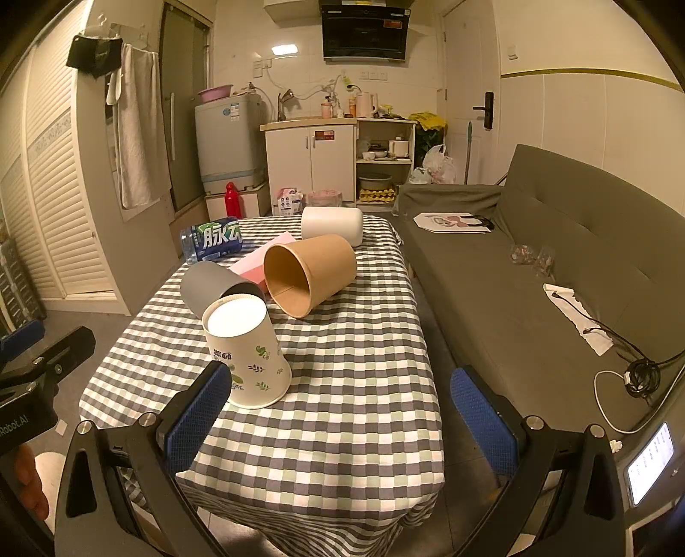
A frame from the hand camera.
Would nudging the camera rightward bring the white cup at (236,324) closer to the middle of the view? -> No
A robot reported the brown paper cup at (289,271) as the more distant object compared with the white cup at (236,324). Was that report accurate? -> Yes
